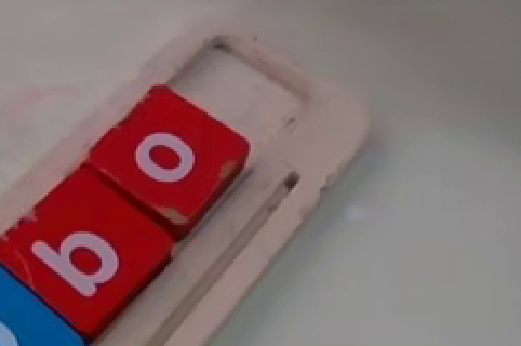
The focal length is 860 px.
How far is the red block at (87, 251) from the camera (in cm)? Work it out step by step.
Physical size ≈ 3.1 cm
Edge pixels: (37, 207), (133, 293)
Apparent size = √((133 - 37)² + (293 - 207)²) = 129 px
Depth = focal length × physical size / apparent size = 860 × 3.1 / 129 = 20.7 cm
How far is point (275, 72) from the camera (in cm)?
24.2
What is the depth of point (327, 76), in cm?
24.5
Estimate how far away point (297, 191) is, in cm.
21.9
